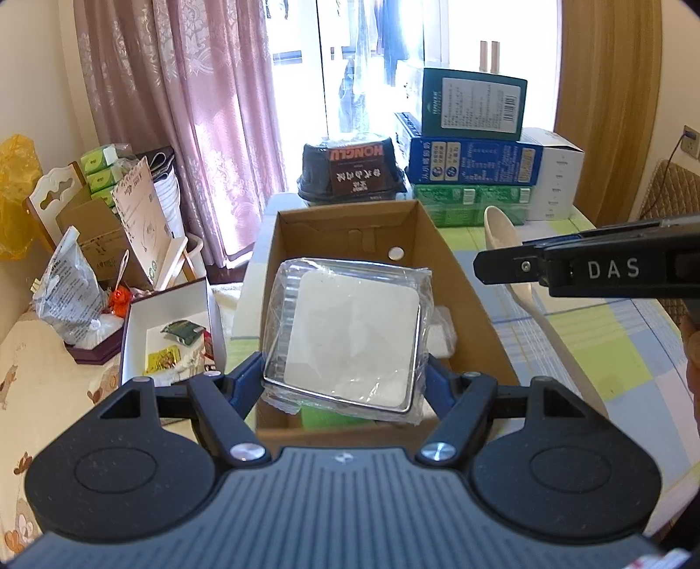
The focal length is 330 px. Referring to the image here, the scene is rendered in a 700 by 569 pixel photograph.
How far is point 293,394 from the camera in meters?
0.126

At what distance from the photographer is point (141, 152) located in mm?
1418

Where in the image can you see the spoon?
(525, 302)

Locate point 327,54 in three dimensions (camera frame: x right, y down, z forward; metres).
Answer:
(-0.087, -1.161, 1.399)

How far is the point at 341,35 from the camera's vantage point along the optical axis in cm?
141.8

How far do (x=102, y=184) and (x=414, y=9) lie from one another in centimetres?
178.8

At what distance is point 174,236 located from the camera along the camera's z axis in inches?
56.63

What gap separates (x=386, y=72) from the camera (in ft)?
5.726

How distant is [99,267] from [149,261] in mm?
202

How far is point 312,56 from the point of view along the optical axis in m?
1.361

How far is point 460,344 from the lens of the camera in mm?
350

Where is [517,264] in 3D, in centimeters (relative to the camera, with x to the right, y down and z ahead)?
(8.1, -0.7, 13.7)

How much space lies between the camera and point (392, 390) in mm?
123

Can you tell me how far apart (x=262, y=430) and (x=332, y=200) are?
0.440 meters

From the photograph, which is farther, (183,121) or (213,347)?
(183,121)

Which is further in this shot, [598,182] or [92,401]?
[598,182]

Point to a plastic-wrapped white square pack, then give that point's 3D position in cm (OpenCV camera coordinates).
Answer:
(350,339), at (0.3, 2.5, 13.0)

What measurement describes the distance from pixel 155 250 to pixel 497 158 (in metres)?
1.174

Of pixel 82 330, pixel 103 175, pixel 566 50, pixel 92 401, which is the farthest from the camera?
pixel 103 175
